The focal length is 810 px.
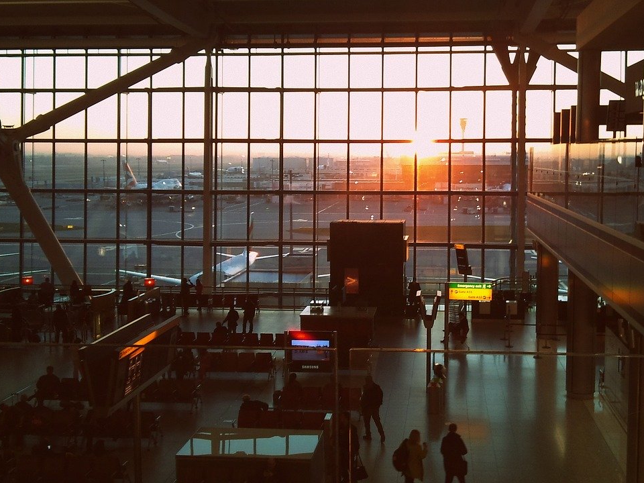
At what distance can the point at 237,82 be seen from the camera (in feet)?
100

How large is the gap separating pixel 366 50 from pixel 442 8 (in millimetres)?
3449

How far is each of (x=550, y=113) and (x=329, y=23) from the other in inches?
340

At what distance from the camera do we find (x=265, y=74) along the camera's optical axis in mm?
30451

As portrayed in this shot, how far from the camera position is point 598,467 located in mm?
7513

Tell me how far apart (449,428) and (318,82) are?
2369 centimetres

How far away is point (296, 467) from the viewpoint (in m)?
7.87

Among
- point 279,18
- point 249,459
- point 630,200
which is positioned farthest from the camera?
point 279,18

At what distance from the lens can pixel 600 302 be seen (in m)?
23.4

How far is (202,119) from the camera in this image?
30.9 meters

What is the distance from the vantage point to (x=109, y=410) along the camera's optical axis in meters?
8.44

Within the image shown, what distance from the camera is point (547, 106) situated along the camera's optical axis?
29.0 meters

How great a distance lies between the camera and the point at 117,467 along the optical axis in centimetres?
810

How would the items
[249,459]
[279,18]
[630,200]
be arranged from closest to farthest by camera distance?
1. [249,459]
2. [630,200]
3. [279,18]

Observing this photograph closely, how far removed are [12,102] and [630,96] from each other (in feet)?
81.5

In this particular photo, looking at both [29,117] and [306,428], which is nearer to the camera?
[306,428]

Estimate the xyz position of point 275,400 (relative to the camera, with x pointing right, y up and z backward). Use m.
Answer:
(-0.55, -1.87, -9.63)

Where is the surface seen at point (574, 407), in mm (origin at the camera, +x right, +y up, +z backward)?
(2870, -1888, -9139)

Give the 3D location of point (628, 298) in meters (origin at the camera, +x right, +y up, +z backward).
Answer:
(4.00, -0.75, -10.48)

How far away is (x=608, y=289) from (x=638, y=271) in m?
1.87

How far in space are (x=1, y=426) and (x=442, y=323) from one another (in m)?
17.7

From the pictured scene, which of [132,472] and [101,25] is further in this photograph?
[101,25]

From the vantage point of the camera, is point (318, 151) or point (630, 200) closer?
point (630, 200)
